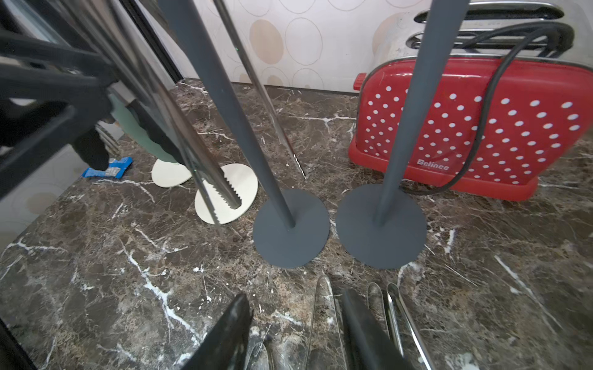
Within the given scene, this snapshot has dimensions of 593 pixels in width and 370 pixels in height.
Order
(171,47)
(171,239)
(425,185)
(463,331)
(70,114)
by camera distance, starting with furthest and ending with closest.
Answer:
(171,47) > (171,239) > (425,185) > (463,331) > (70,114)

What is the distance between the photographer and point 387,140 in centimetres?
33.0

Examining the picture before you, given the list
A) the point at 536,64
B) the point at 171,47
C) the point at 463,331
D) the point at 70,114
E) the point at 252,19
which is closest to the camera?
the point at 70,114

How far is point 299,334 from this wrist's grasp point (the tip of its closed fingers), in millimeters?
237

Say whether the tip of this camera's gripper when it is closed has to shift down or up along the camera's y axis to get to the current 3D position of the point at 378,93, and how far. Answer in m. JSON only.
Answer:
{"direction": "up", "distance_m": 0.164}

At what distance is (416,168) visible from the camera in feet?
1.13

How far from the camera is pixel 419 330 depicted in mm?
262

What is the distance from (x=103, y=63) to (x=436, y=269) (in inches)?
15.93

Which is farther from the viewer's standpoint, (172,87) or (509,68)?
(172,87)

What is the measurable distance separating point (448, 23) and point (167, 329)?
1.506 ft

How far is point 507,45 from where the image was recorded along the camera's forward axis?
22.0 cm

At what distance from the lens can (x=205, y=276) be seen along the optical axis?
35.4 cm

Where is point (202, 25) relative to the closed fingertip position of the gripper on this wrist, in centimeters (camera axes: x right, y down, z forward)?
(-5.6, -13.9, 2.9)

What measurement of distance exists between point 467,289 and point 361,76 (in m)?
0.34

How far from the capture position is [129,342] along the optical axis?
1.056 feet

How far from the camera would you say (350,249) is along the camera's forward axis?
1.077 feet

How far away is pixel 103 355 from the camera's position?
1.048 ft

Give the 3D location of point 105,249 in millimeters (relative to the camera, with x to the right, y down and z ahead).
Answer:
(-390, 126, 425)

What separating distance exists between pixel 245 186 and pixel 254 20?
1.358 feet

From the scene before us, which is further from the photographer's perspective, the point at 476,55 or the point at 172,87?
the point at 172,87

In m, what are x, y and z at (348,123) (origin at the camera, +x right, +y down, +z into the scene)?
(0.124, -0.131, 0.481)

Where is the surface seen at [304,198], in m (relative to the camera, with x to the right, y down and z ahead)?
(0.017, 0.027, 0.394)

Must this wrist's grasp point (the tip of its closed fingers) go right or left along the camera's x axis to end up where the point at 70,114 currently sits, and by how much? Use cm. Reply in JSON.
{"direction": "left", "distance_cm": 10.9}

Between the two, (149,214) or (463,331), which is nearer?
(463,331)

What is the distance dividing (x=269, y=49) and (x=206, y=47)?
528 millimetres

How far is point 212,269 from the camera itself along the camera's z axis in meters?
0.36

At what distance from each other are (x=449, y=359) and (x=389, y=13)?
541 millimetres
